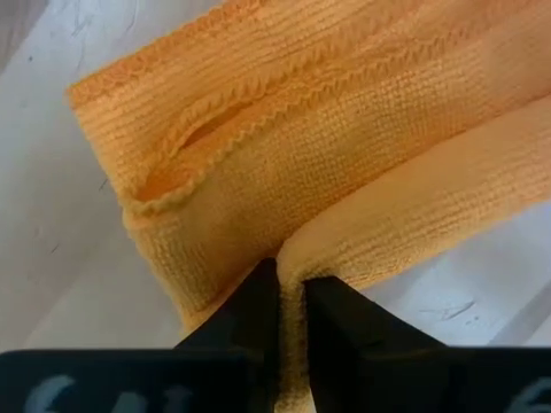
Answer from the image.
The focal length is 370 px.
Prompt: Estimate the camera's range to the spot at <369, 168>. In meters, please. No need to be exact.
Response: 0.11

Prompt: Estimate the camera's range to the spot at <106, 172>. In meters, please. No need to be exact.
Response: 0.09

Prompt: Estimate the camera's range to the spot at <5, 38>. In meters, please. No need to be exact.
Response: 0.08

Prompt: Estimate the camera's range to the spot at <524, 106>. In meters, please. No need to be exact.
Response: 0.11

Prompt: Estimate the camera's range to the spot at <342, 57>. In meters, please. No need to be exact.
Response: 0.10

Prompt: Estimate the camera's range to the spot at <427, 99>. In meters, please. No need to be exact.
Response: 0.11

